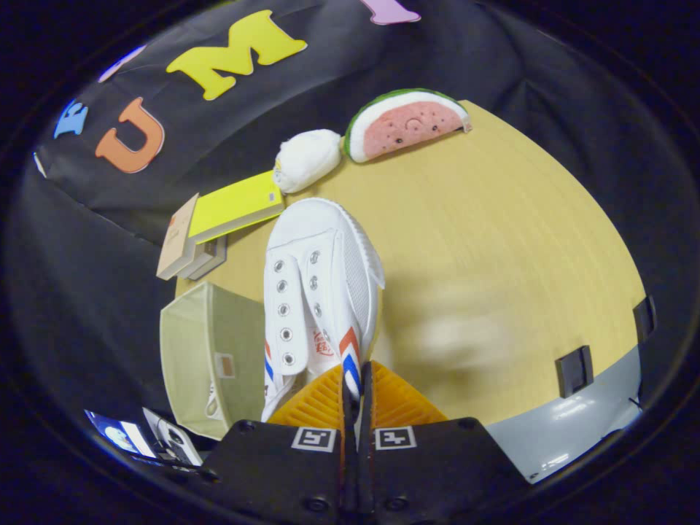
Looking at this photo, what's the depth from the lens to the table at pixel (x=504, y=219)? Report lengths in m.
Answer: That's 0.307 meters.
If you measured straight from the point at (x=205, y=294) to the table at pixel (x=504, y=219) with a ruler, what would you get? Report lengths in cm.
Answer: Around 47.3 centimeters.
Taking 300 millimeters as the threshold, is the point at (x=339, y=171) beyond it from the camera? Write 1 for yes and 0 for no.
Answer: 1
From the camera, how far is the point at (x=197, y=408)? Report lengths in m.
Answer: Close to 0.293 meters.
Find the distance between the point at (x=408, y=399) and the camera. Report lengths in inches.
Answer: Roughly 3.6 inches.
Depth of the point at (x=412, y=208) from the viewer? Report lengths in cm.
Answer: Estimated at 40.6 centimeters.
